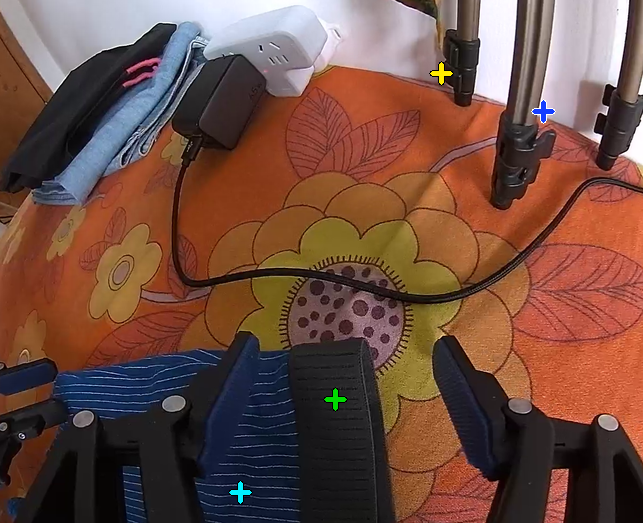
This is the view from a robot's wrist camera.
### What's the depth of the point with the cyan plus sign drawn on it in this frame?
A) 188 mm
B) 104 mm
B)

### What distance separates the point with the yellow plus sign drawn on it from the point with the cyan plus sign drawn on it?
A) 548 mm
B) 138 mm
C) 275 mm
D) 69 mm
C)

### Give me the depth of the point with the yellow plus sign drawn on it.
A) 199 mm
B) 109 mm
A)

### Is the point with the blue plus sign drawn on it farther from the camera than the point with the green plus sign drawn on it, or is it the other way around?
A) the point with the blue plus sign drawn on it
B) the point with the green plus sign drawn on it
A)

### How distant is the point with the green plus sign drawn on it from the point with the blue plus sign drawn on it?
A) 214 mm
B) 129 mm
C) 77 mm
A)

